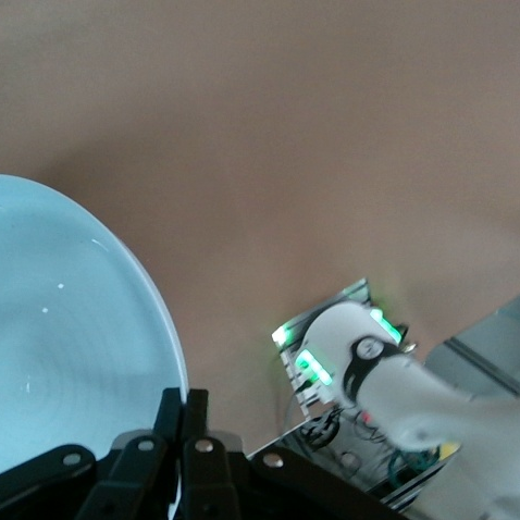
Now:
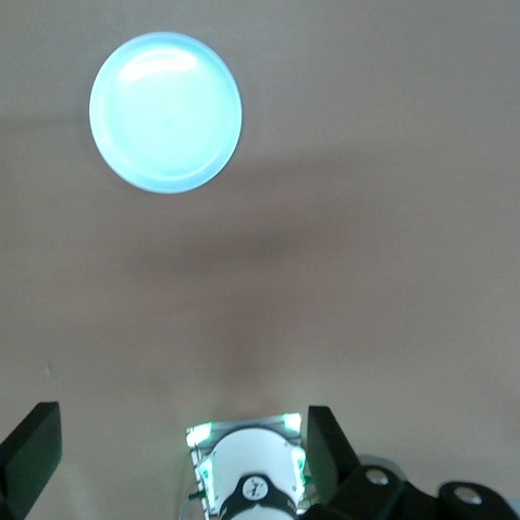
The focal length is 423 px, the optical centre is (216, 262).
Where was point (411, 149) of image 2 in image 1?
out of view
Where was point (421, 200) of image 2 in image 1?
[437, 28]
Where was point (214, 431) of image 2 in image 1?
[294, 326]
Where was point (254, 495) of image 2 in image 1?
[372, 354]
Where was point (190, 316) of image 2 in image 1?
[256, 215]
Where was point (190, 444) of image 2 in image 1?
[279, 345]
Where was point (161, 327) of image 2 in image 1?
[231, 237]
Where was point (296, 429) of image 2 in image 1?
[365, 293]
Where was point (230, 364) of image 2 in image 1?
[299, 252]
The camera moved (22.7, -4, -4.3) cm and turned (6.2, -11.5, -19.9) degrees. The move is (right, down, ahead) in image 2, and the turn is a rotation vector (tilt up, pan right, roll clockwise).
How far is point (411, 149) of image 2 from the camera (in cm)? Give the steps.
Match in image 1: out of view, so can't triangulate
Estimated depth ~ 55.1 cm
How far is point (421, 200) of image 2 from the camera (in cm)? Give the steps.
Match in image 1: (437, 28)
Lens distortion: small
With the camera's turn undone = (437, 28) rotated by (-6.2, 11.5, 19.9) degrees = (615, 165)
Disparity in x = 615 - 421 = 194 px
Pixels from centre = 615 - 216 = 399 px
Depth = (focal length * move right - pixels from centre * move ahead) / disparity = (423 * 22.7 - 399 * (-4.3)) / 194 = (9602.1 - (-1715.7)) / 194 = 11317.8 / 194 = 58.3 cm
